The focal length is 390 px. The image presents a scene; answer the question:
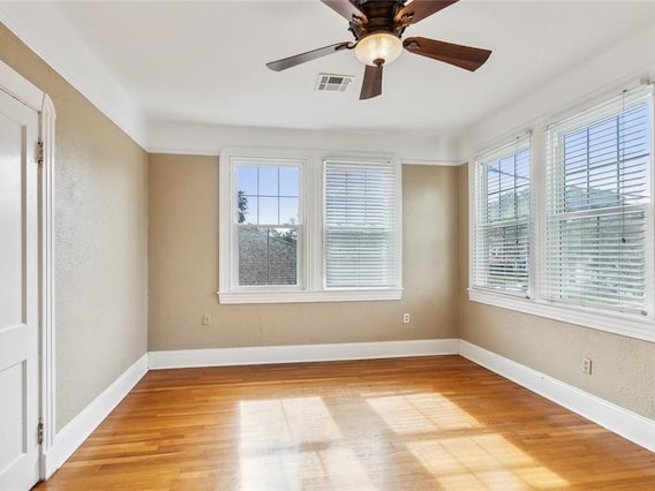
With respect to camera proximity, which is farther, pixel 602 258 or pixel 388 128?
pixel 388 128

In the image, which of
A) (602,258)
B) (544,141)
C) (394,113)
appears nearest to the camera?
(602,258)

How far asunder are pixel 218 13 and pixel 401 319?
11.7 ft

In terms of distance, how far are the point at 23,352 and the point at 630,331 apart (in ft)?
11.6

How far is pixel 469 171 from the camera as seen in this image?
4423mm

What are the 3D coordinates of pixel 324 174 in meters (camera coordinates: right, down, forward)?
(-0.03, -0.80, 4.44)

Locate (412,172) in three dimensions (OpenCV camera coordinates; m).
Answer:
(1.01, -0.87, 4.66)

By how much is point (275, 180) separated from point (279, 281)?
1.14 metres

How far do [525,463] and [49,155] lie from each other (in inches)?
127

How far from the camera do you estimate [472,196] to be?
4391 mm

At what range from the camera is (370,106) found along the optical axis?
12.1 feet

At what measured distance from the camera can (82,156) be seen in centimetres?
264

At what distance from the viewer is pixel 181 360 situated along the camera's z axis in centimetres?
417

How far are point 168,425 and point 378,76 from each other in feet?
8.94

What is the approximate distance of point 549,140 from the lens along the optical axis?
3225 millimetres

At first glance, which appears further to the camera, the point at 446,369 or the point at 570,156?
the point at 446,369

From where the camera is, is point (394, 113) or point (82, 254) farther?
point (394, 113)

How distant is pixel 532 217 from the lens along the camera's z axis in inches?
135

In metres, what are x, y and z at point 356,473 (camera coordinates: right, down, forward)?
(0.17, 1.27, 2.19)

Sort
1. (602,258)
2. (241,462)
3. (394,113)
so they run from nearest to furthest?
(241,462)
(602,258)
(394,113)

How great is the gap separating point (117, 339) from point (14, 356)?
136cm

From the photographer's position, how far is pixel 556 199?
3162mm

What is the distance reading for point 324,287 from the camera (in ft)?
14.6
